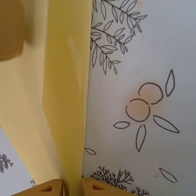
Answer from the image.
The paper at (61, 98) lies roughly 4.4cm from the fingertips.
